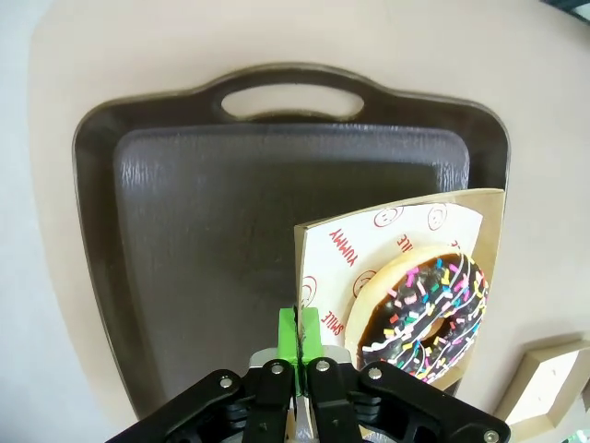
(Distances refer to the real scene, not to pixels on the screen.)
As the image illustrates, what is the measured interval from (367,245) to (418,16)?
6.42 inches

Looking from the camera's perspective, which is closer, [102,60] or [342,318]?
[342,318]

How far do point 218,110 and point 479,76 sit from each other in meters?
0.181

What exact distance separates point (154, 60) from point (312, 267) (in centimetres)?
17.0

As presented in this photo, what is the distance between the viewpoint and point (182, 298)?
23.7cm

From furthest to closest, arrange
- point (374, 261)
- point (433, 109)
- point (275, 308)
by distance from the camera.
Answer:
point (275, 308)
point (433, 109)
point (374, 261)

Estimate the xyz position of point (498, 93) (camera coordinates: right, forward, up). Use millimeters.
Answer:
(149, 198, 96)

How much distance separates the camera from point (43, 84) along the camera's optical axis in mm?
190

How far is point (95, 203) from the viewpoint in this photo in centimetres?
20.0

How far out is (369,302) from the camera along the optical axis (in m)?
0.151

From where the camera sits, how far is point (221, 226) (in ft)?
0.726

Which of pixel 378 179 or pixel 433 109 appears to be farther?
pixel 378 179

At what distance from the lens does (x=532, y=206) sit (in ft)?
0.731

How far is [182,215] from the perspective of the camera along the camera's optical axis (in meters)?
0.218

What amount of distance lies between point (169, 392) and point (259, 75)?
0.898ft

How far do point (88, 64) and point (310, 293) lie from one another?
0.218 m

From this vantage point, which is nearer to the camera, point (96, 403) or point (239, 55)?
point (239, 55)

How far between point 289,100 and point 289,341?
0.467 feet

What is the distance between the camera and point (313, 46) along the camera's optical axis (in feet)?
0.627

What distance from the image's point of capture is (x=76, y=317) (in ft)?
0.815

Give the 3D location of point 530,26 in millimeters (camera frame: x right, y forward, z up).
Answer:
(187, 180, 157)

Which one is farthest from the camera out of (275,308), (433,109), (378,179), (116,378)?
(116,378)

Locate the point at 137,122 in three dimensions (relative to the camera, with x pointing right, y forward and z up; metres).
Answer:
(-0.101, 0.192, 0.067)
